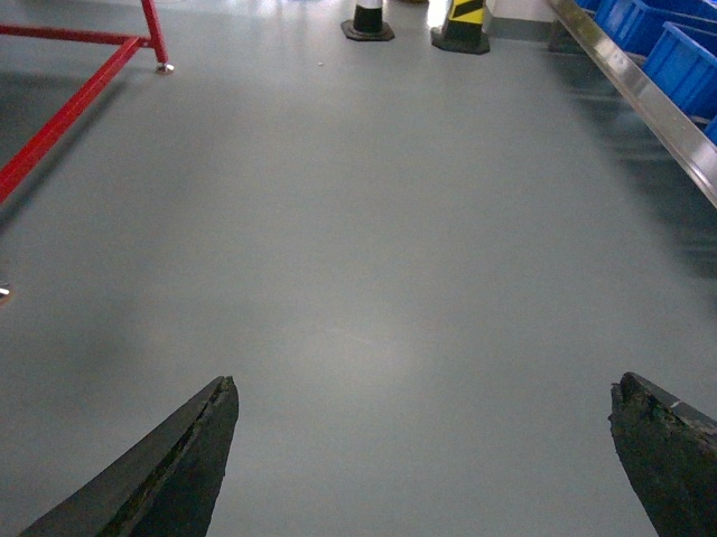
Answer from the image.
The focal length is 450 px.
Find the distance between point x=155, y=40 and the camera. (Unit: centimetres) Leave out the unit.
198.8
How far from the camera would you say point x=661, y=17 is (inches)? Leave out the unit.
67.3
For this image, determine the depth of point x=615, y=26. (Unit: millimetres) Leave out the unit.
1885
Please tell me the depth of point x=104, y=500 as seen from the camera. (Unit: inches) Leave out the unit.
2.6
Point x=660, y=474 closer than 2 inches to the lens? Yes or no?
no
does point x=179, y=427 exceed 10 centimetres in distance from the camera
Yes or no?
no
